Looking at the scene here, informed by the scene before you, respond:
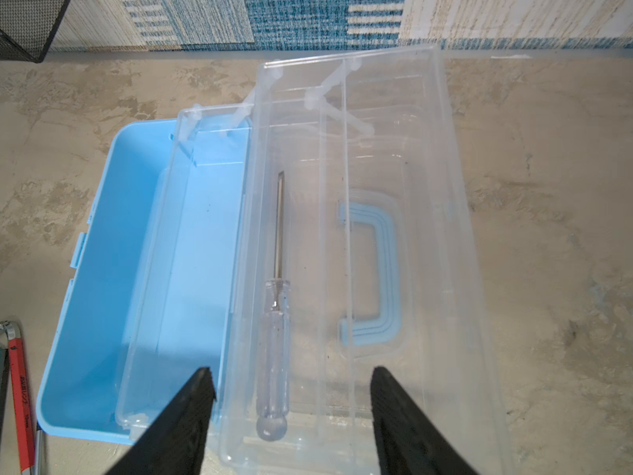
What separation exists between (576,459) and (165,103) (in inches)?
21.79

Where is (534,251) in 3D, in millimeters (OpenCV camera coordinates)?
(199, 12, 268)

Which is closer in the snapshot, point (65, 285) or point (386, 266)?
point (386, 266)

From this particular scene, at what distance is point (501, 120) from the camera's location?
313 millimetres

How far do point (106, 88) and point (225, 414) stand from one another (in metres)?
0.495

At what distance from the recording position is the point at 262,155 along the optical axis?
7.05 inches

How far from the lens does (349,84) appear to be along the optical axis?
199 mm

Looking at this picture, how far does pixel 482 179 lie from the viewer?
294mm

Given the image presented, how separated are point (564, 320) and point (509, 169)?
0.140 meters

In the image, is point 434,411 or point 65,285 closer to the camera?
point 434,411

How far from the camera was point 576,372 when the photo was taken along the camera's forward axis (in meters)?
0.237

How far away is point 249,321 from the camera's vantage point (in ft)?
0.479

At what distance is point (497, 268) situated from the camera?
26.5 cm

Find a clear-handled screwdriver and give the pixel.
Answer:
(275, 329)

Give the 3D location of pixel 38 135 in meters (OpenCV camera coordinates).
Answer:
(-0.437, -0.150, 0.376)

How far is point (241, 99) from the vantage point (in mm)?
358

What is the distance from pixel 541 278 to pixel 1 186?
0.681 metres

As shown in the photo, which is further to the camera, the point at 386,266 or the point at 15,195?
the point at 15,195

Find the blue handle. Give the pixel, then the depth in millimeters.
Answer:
[388, 272], 271 millimeters
